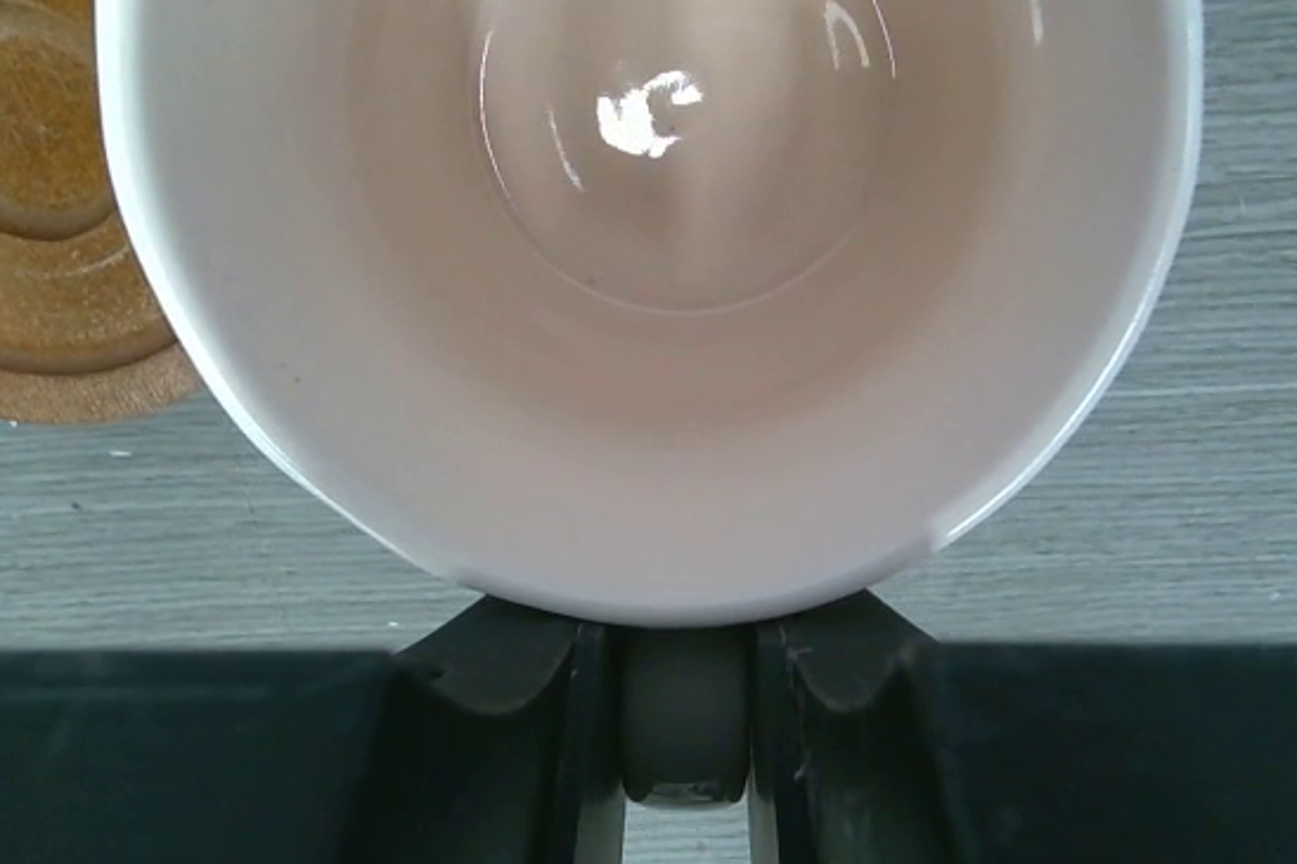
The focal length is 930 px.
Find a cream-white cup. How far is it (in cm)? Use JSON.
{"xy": [656, 200], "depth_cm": 14.9}
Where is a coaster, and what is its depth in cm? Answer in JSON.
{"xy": [62, 334], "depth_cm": 17.0}
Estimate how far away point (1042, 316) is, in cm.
9.6
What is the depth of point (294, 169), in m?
0.096
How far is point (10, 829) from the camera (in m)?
0.030
